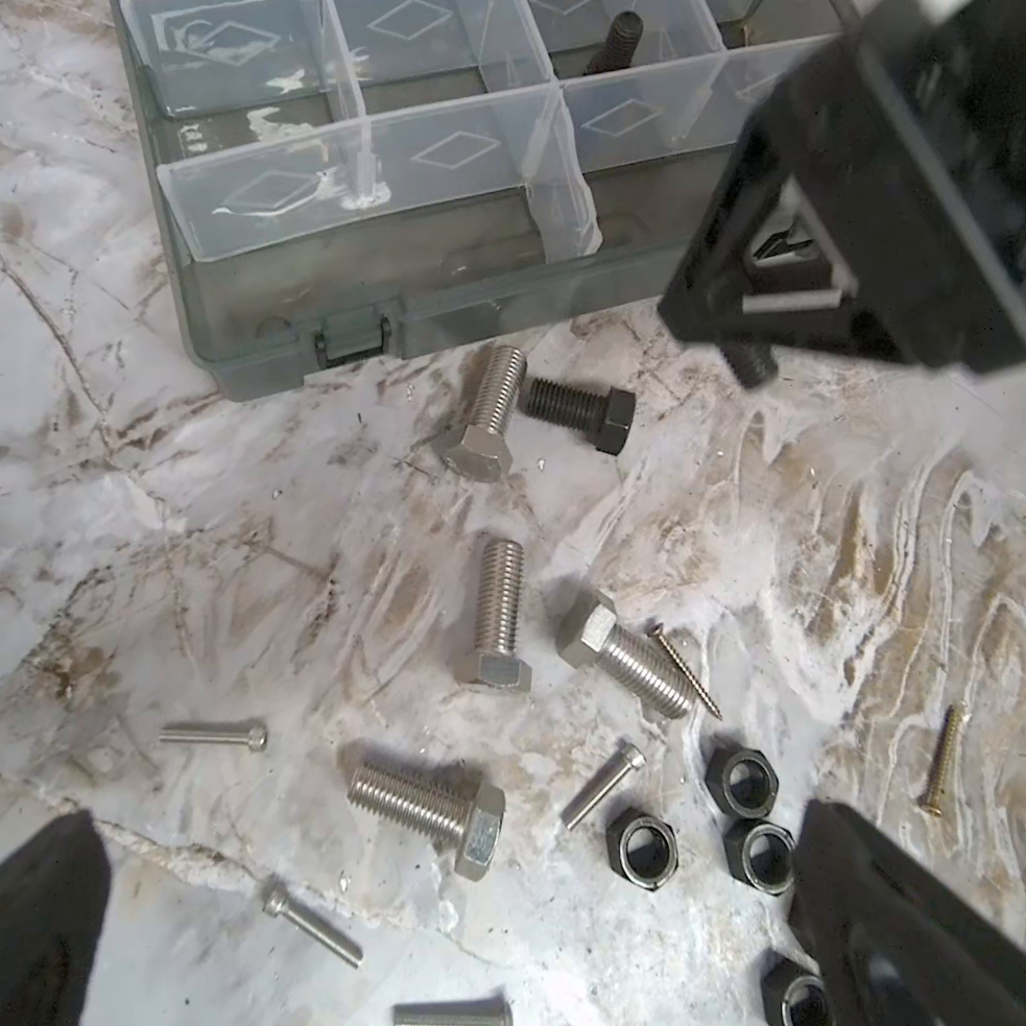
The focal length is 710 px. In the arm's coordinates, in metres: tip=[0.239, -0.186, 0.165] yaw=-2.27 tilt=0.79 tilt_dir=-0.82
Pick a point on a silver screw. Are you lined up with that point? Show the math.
Silver screw: pixel (277, 903)
Going straight down, the gripper lands at: (392, 772)
Gap right in the picture ≈ -0.036 m
Gap up in the picture ≈ -0.037 m
Picture right, in the arm's axes = (cos(yaw), sin(yaw)) = (cos(-2.27), sin(-2.27)) = (-0.644, -0.765)
Picture up, in the arm's axes = (-sin(yaw), cos(yaw)) = (0.765, -0.644)
Move = gap right * picture right + gap up * picture up = -0.036 * (-0.644, -0.765) + (-0.037) * (0.765, -0.644) = (-0.005, 0.051) m
Target = tip + move = (0.239, -0.186) + (-0.005, 0.051) = (0.234, -0.135) m
Distance to move = sqrt((-0.005)^2 + 0.051^2) = 0.051 m
Lined up (within 0.02 m)? 0.051 >= 0.02, so no
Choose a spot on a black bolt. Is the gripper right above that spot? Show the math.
Black bolt: pixel (555, 403)
Going straight down, the gripper lands at: (392, 772)
Gap right in the picture ≈ 0.060 m
Gap up in the picture ≈ 0.123 m
Picture right, in the arm's axes = (cos(yaw), sin(yaw)) = (cos(-2.27), sin(-2.27)) = (-0.644, -0.765)
Picture up, in the arm's axes = (-sin(yaw), cos(yaw)) = (0.765, -0.644)
Move = gap right * picture right + gap up * picture up = 0.060 * (-0.644, -0.765) + 0.123 * (0.765, -0.644) = (0.055, -0.125) m
Target = tip + move = (0.239, -0.186) + (0.055, -0.125) = (0.294, -0.311) m
Distance to move = sqrt(0.055^2 + (-0.125)^2) = 0.137 m
Lined up (within 0.02 m)? 0.137 >= 0.02, so no
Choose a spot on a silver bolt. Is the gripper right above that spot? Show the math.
Silver bolt: pixel (625, 764)
Going straight down, the gripper lands at: (392, 772)
Gap right in the picture ≈ 0.082 m
Gap up in the picture ≈ 0.000 m
Picture right, in the arm's axes = (cos(yaw), sin(yaw)) = (cos(-2.27), sin(-2.27)) = (-0.644, -0.765)
Picture up, in the arm's axes = (-sin(yaw), cos(yaw)) = (0.765, -0.644)
Move = gap right * picture right + gap up * picture up = 0.082 * (-0.644, -0.765) + 0.000 * (0.765, -0.644) = (-0.053, -0.063) m
Target = tip + move = (0.239, -0.186) + (-0.053, -0.063) = (0.186, -0.249) m
Distance to move = sqrt((-0.053)^2 + (-0.063)^2) = 0.082 m
Lined up (within 0.02 m)? 0.082 >= 0.02, so no
